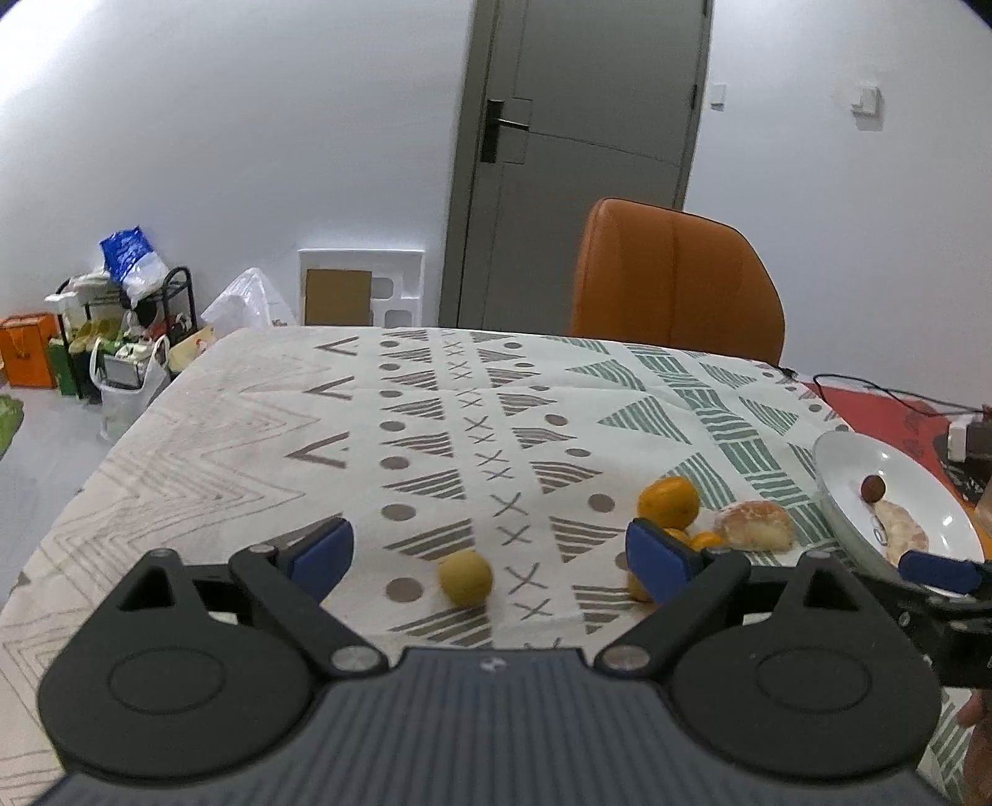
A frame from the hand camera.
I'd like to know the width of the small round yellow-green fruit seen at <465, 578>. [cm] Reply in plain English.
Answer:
For the small round yellow-green fruit seen at <465, 578>, the width is 2.6 centimeters.
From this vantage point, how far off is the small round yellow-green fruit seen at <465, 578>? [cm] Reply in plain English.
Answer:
Looking through the camera, the small round yellow-green fruit seen at <465, 578> is about 20.4 centimeters away.
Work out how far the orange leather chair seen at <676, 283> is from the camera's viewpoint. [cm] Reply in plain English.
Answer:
The orange leather chair seen at <676, 283> appears at a camera distance of 77.1 centimeters.
